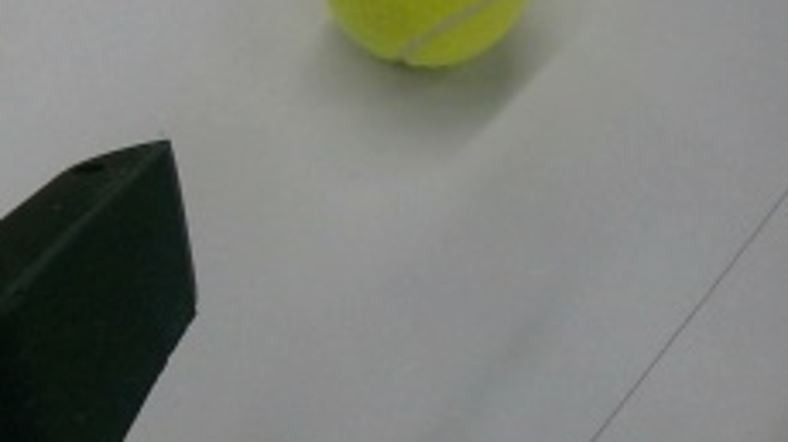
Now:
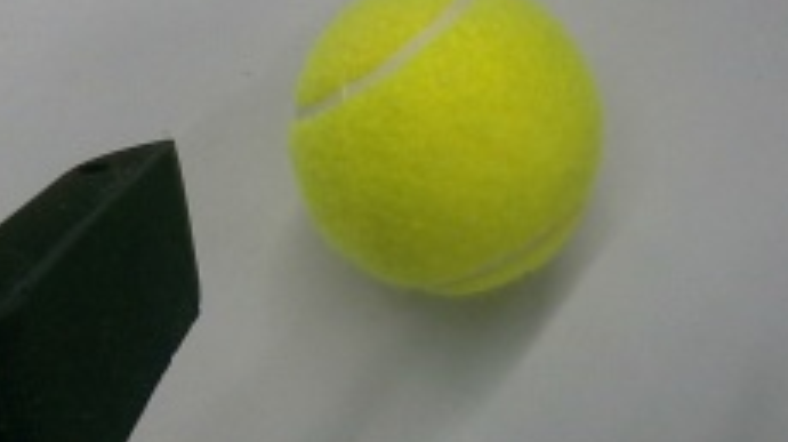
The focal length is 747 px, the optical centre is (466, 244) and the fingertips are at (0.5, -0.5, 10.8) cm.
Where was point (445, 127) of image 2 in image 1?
out of view
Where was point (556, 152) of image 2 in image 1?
out of view
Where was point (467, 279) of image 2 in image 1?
[437, 31]
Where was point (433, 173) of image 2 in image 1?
out of view
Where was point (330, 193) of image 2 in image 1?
out of view
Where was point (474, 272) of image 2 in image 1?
[441, 23]
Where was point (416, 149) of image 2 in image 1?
out of view
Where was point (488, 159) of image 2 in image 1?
out of view
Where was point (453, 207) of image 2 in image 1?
out of view
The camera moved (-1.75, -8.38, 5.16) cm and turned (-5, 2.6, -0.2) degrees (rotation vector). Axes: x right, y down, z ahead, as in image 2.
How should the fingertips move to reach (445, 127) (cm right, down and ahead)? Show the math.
Same point in image 1: out of view, so can't triangulate
Depth ≈ 12.9 cm
Right of the camera = (x − centre x) × depth ÷ focal length = (445 − 466) × 12.9 ÷ 747 = -0.4 cm
Down from the camera = (y − centre y) × depth ÷ focal length = (127 − 244) × 12.9 ÷ 747 = -2.0 cm
From the fingertips = (right, down, depth) − fingertips = (-0.4, -2.0, 12.9) − (0.5, -0.5, 10.8) = (-0.9, -1.5, 2.1) cm
Between the fingers? no
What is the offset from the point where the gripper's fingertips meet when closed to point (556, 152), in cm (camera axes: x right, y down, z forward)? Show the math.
Same point in image 1: out of view, so can't triangulate
Depth ≈ 13.7 cm
Right of the camera = (x − centre x) × depth ÷ focal length = (556 − 466) × 13.7 ÷ 747 = 1.7 cm
Down from the camera = (y − centre y) × depth ÷ focal length = (152 − 244) × 13.7 ÷ 747 = -1.7 cm
From the fingertips = (right, down, depth) − fingertips = (1.7, -1.7, 13.7) − (0.5, -0.5, 10.8) = (1.2, -1.2, 2.9) cm
Between the fingers? no
